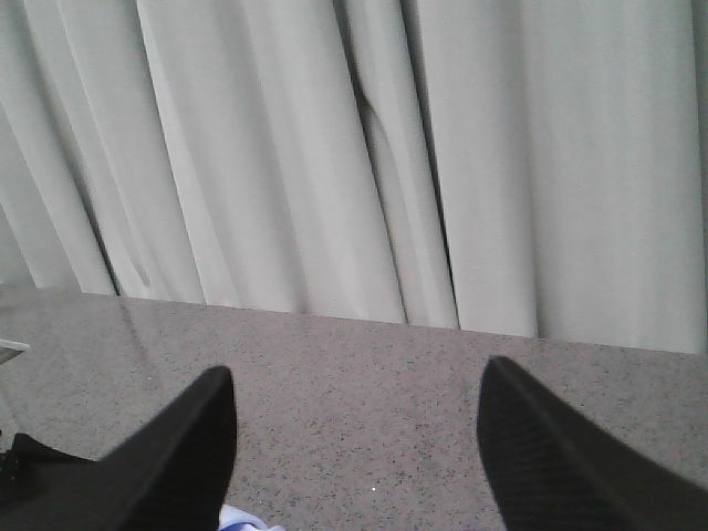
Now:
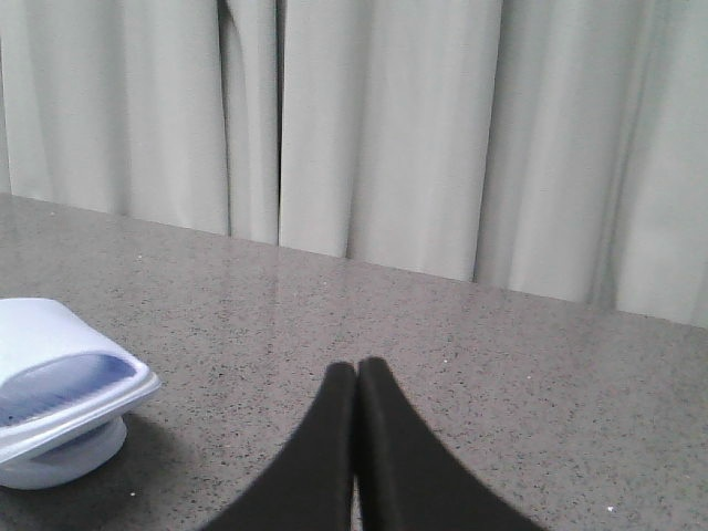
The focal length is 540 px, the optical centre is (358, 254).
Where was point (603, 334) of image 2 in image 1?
out of view
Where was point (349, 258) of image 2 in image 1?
[543, 338]
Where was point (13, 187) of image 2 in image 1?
[207, 298]
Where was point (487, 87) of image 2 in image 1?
[690, 125]
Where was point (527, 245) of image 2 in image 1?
out of view
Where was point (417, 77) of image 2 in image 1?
[593, 128]
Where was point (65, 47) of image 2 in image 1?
[227, 170]
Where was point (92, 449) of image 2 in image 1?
out of view
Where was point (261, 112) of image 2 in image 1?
[419, 198]
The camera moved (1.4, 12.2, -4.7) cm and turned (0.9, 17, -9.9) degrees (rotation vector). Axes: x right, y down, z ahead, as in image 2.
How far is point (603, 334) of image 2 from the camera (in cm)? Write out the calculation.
In image 1: out of view, so can't triangulate
Estimated depth ≈ 58.3 cm
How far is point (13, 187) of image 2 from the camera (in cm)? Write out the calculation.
In image 1: (207, 298)
Lens distortion: small
Without the rotation = (207, 298) rotated by (-0.9, -17, 9.9) degrees = (6, 268)
Parallax in y = 268 - 187 = 81 px
Pixels from centre = 268 - 254 = 14 px
Depth = (focal length * move down - pixels from centre * move ahead) / parallax = (540 * 12.2 - 14 * (-4.7)) / 81 = (6588 - (-65.8)) / 81 = 6653.8 / 81 = 82.1 cm
